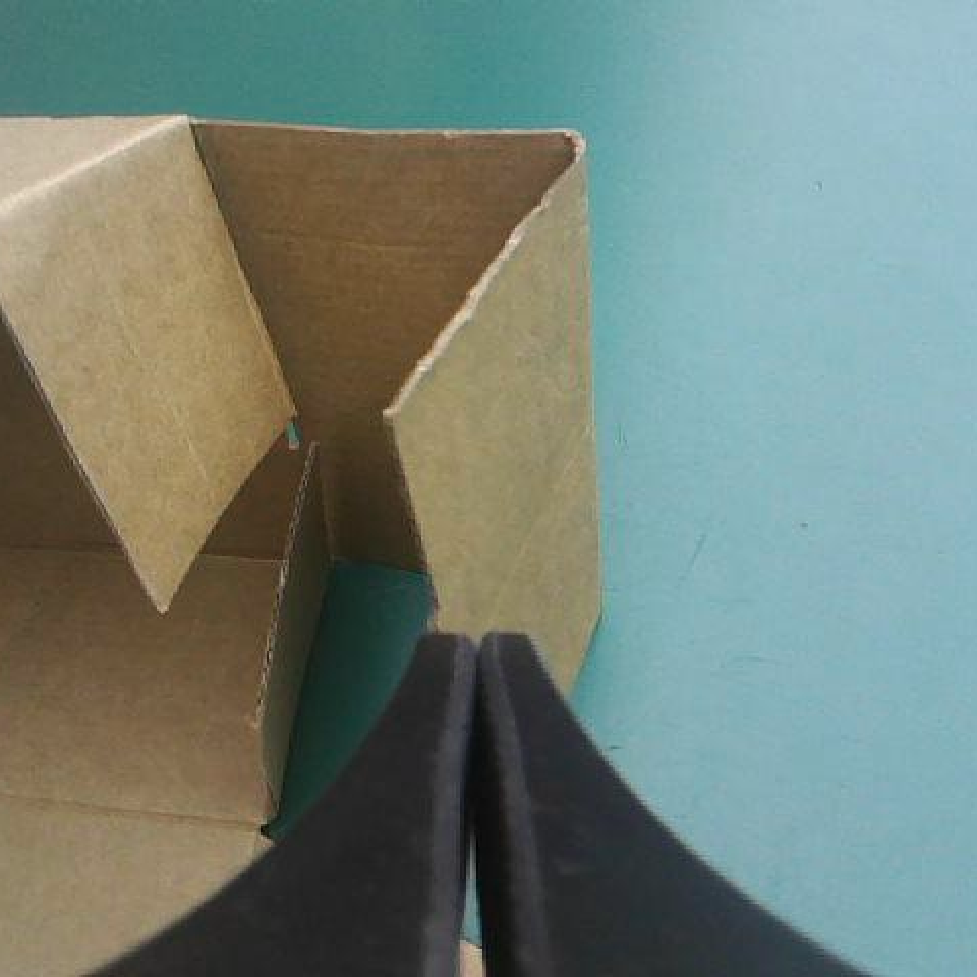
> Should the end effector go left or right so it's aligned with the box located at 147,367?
left
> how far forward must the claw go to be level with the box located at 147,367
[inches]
5 inches
